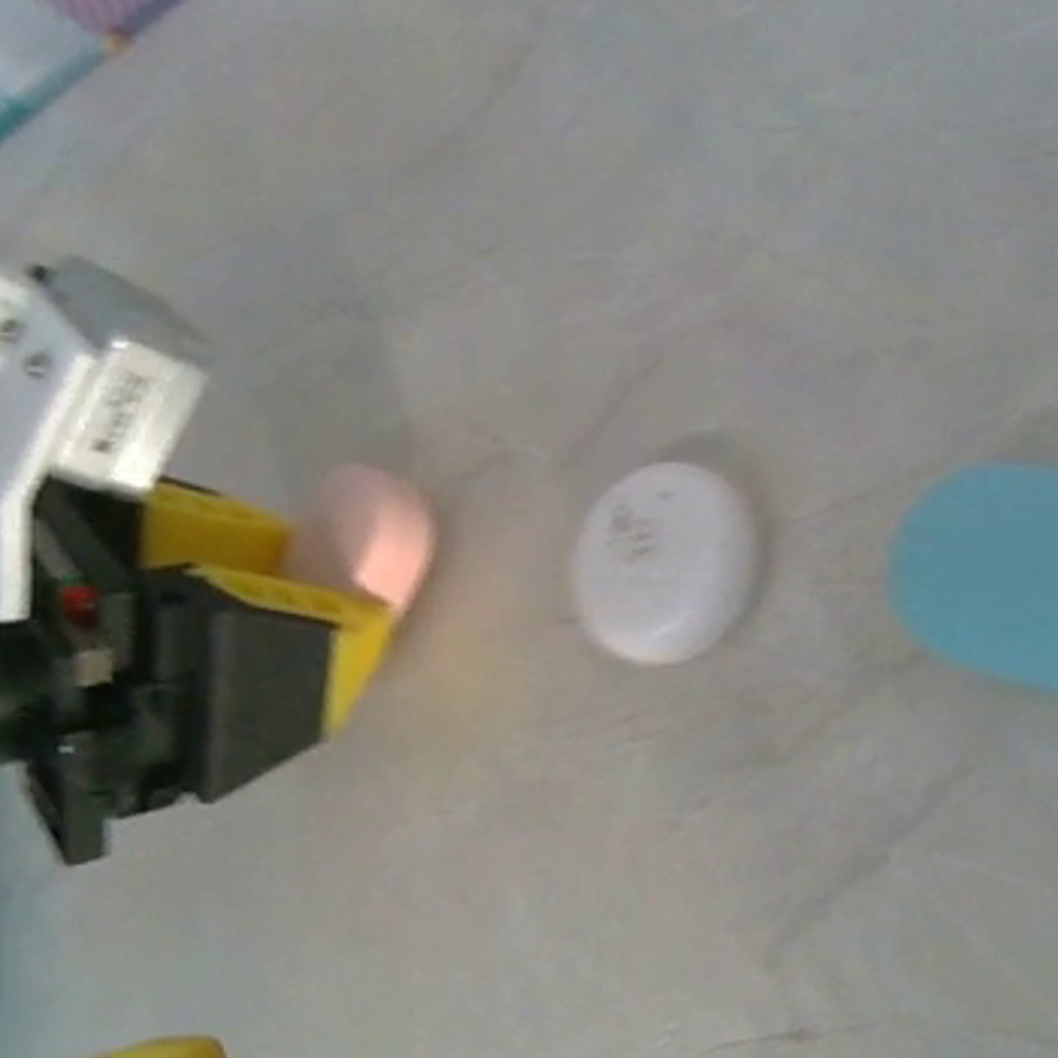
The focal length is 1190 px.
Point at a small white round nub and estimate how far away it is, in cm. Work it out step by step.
Location: (666, 548)
Edges: (665, 464), (665, 663)
Apparent size = 663 − 464 = 199 px
Physical size ≈ 4.8 cm
Distance = focal length × physical size ÷ apparent size = 1190 × 4.8 ÷ 199 = 28.7 cm
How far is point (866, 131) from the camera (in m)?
0.290
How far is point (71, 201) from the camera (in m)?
0.572
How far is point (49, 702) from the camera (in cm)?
27.0
